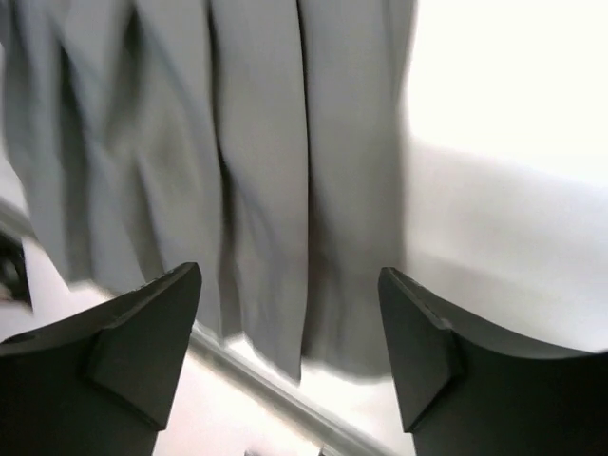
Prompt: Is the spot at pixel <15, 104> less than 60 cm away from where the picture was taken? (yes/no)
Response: Yes

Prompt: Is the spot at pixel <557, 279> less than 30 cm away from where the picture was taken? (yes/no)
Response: Yes

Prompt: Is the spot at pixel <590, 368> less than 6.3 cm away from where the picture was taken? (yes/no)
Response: Yes

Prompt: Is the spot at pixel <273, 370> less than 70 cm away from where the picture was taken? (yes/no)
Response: Yes

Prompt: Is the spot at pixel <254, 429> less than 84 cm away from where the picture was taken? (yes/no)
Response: Yes

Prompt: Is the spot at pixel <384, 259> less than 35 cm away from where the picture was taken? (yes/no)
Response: Yes

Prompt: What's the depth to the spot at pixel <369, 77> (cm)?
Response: 20 cm

